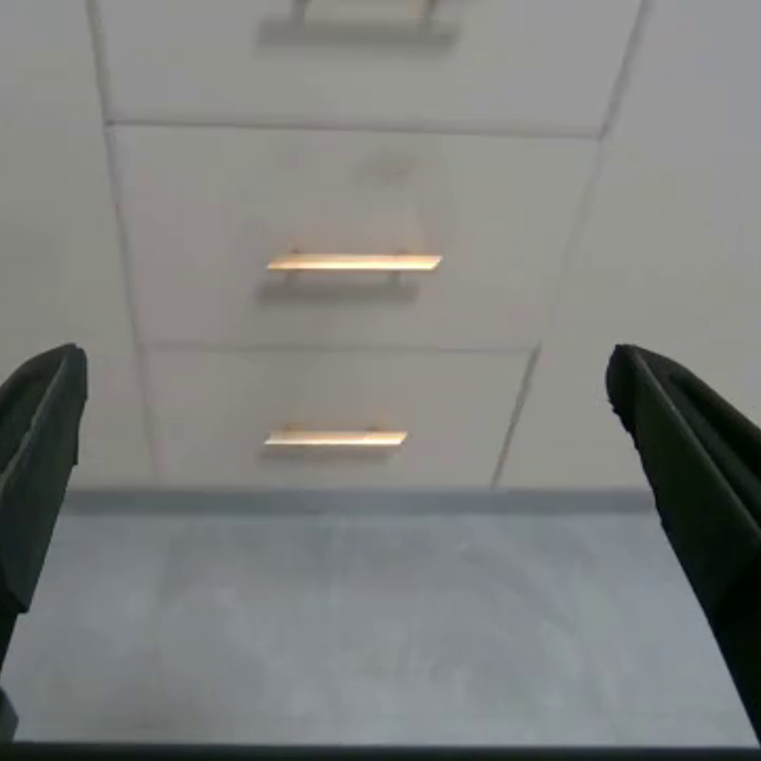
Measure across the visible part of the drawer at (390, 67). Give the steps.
Physical size ≈ 40.3 cm
Opposite edges: (108, 67), (618, 67)
Size in the image = 618 - 108 = 510 px
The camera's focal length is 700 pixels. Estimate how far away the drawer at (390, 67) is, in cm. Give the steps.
Depth = focal length * physical size / size in the image = 700 * 40.3 / 510 = 55.3 cm
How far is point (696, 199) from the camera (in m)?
0.64
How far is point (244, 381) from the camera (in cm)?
75.7
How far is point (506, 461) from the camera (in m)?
0.88
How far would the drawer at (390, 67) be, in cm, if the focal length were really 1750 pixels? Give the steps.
Depth = focal length * physical size / size in the image = 1750 * 40.3 / 510 = 138.3 cm
